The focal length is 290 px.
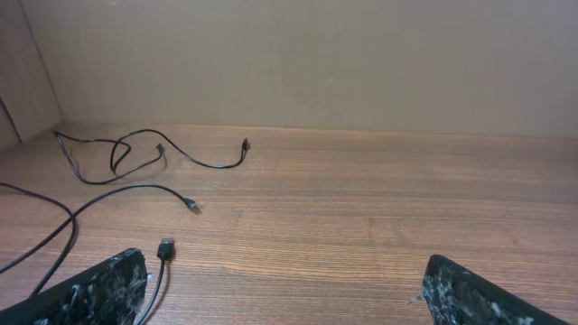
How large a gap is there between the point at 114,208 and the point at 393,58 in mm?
520

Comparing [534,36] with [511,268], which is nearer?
[511,268]

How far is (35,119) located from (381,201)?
0.671 m

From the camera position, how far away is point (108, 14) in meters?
0.537

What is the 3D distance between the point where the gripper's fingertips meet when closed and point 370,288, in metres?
0.225

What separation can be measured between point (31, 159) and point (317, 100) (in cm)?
51.8

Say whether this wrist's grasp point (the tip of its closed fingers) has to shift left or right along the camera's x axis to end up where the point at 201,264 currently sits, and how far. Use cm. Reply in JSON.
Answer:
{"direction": "left", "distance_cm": 9.2}

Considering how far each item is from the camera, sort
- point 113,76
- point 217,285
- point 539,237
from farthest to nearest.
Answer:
point 113,76 → point 539,237 → point 217,285

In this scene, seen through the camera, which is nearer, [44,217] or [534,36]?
[44,217]

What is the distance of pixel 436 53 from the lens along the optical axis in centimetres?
53.3

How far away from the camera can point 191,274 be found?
0.970 feet

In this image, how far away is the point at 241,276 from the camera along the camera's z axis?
296 millimetres

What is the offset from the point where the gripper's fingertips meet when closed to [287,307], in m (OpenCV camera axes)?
(-0.001, 0.098, 0.172)

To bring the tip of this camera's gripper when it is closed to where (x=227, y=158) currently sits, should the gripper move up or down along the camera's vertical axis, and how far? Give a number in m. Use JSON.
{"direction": "up", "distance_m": 0.042}

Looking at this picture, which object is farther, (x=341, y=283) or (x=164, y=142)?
(x=164, y=142)

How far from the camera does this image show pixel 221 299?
0.273 meters

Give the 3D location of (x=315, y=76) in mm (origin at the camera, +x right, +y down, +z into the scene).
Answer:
(51, -169, 569)

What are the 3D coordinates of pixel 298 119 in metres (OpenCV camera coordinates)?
(0.019, -0.092, 0.615)

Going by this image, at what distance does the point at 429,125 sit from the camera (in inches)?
23.70

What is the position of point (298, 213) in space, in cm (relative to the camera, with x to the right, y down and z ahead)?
(1.2, 6.5, 38.2)

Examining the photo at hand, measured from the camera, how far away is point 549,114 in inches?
22.45

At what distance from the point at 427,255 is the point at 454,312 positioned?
270mm

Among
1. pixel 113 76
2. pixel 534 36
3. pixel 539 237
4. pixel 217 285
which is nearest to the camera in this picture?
pixel 217 285

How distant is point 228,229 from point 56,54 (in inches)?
21.25

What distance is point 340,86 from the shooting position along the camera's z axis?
0.576 metres

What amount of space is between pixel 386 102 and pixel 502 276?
0.373 m

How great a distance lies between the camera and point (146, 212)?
0.378m
